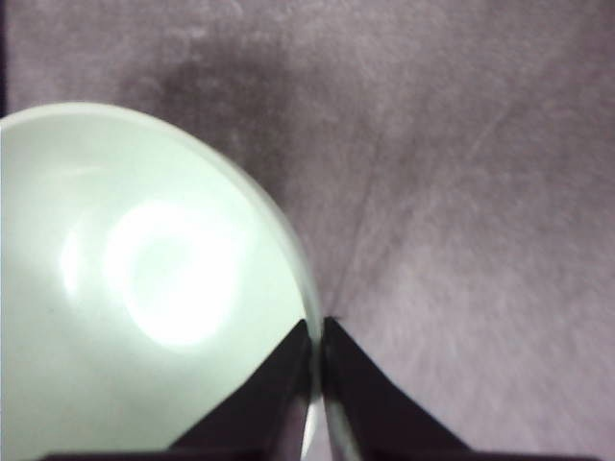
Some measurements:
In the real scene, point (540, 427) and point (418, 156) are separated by 0.117 metres, point to point.
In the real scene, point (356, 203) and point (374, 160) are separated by 0.018 metres, point to point.
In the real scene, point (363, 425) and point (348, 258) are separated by 0.105 metres, point to point.
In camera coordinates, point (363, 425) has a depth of 0.073 metres.
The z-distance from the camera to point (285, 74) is 0.169 metres.
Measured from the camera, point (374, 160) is 0.168 metres away.
